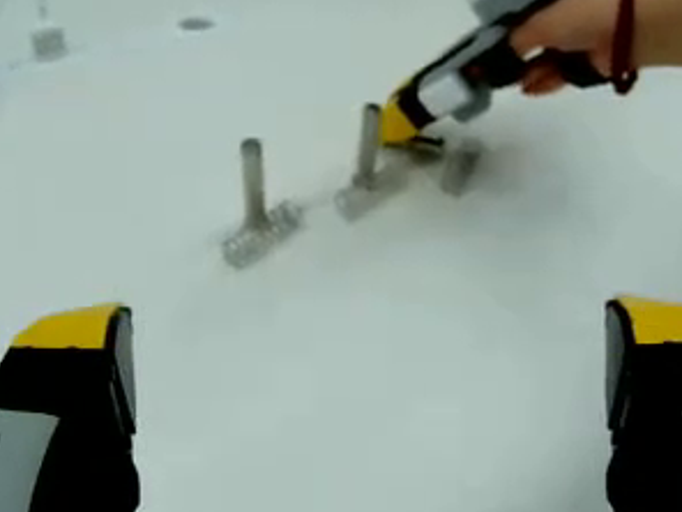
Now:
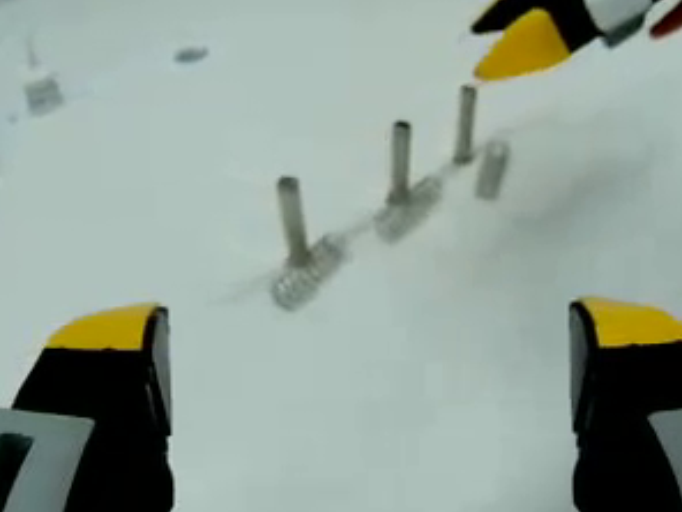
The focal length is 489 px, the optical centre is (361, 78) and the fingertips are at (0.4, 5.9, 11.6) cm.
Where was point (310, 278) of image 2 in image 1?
[263, 241]
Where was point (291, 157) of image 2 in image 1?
[266, 127]
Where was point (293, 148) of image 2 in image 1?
[273, 119]
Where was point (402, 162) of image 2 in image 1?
[370, 145]
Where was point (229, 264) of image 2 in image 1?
[194, 223]
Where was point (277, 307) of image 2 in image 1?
[228, 265]
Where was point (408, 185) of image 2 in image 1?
[374, 168]
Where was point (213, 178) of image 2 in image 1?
[192, 140]
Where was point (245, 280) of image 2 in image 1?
[202, 236]
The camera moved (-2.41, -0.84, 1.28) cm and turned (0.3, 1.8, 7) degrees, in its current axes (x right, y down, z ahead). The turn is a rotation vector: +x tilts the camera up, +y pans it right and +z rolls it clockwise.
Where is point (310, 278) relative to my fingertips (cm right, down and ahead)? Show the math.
In image 1: (263, 241)
Lens distortion: small
Without the rotation = (263, 241) rotated by (-0.3, -1.8, -7) degrees = (268, 257)
Parallax in x = 268 - 310 = -42 px
Pixels from centre = 268 - 361 = -93 px
Depth = (focal length × move right - pixels from centre × move ahead) / parallax = (489 × (-2.41) - (-93) × 1.28) / (-42) = (-1178.49 - (-119.04)) / (-42) = -1059.45 / (-42) = 25.2 cm
Right of the camera ≈ -2.8 cm
Down from the camera ≈ 11.0 cm
From the fingertips = (right, down, depth) - fingertips = (-2.8, 11.0, 25.2) - (0.4, 5.9, 11.6) = (-3.2, 5.1, 13.6) cm
Between the fingers? no
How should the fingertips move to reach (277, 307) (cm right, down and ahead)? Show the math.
In image 1: (228, 265)
Lens distortion: noticeable, but triangulation still works here
Without the rotation = (228, 265) rotated by (-0.3, -1.8, -7) degrees = (235, 285)
Parallax in x = 235 - 277 = -42 px
Pixels from centre = 235 - 361 = -126 px
Depth = (focal length × move right - pixels from centre × move ahead) / parallax = (489 × (-2.41) - (-126) × 1.28) / (-42) = (-1178.49 - (-161.28)) / (-42) = -1017.21 / (-42) = 24.2 cm
Right of the camera ≈ -4.6 cm
Down from the camera ≈ 12.4 cm
From the fingertips = (right, down, depth) - fingertips = (-4.6, 12.4, 24.2) - (0.4, 5.9, 11.6) = (-5.0, 6.5, 12.6) cm
Between the fingers? no
